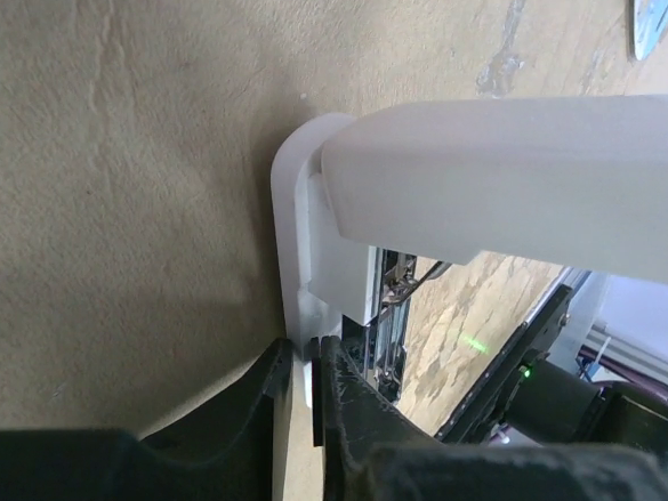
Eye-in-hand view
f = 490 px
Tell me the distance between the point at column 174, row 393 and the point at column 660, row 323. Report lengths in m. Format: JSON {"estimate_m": 0.683}
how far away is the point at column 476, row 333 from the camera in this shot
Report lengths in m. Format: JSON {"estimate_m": 0.317}
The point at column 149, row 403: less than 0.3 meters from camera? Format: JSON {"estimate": true}
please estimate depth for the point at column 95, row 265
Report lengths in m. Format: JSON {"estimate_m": 0.097}
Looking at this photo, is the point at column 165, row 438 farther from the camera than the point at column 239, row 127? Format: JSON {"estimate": false}
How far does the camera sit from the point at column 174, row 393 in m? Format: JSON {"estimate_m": 0.128}
